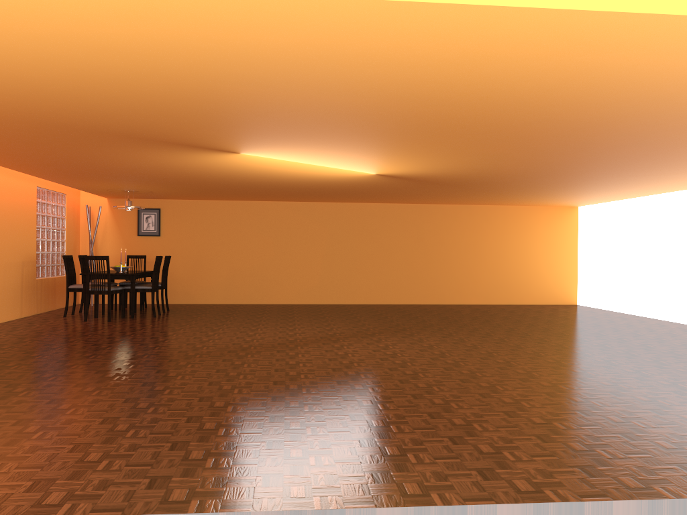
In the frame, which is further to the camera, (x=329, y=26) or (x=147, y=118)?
(x=147, y=118)

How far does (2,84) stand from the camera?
3.08 m

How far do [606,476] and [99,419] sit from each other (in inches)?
93.8

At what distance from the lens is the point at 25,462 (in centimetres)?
241

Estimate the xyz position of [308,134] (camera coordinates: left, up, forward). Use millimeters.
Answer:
(254, 887, 4285)

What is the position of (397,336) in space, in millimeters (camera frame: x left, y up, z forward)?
(-563, -822, 6205)

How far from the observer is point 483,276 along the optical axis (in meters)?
10.2

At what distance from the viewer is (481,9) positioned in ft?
6.80

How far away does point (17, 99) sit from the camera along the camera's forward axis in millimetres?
3374

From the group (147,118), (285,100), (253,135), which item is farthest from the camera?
(253,135)

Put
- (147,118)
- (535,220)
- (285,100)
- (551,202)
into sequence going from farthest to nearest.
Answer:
(535,220) → (551,202) → (147,118) → (285,100)

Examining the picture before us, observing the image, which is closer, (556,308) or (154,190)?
(154,190)

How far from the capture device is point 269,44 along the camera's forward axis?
2441 mm

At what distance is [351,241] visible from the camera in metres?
10.0

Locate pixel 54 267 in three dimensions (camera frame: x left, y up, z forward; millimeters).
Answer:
(4187, -150, 8604)

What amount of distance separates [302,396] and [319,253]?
6.49m

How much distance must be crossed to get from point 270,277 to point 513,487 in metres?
7.94

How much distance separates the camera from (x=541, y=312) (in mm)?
8994

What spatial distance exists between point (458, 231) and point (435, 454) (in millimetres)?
7920

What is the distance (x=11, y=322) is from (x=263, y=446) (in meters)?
5.73

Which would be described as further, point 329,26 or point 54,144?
point 54,144

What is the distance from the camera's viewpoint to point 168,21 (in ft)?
7.23

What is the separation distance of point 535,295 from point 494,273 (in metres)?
0.83
